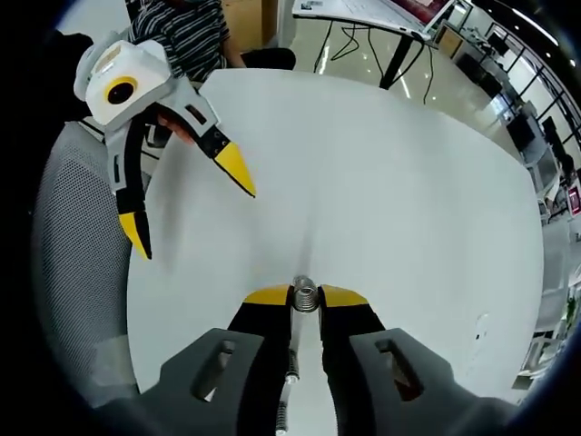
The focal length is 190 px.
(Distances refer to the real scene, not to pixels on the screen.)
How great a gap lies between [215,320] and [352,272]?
169mm

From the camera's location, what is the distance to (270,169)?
25.0 cm

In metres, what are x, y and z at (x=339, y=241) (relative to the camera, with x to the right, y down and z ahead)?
(0.050, 0.037, 0.225)

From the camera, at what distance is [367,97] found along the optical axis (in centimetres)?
32.4

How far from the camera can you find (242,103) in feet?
0.96

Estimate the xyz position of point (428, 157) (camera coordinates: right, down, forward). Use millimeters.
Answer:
(236, -95, 285)

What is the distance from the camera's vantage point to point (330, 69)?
1.37m

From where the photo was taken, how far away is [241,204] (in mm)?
230

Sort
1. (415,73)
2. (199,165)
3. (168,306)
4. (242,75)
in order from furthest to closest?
1. (415,73)
2. (242,75)
3. (199,165)
4. (168,306)

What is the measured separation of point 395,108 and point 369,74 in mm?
1609

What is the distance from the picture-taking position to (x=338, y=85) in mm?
330

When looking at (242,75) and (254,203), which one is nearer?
(254,203)

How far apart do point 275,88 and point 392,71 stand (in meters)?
0.45

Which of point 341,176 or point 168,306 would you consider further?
point 341,176

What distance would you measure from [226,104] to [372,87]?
1.002ft

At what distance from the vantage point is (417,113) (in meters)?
0.32

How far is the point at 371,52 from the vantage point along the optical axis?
166.3cm

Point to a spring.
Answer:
(306, 295)
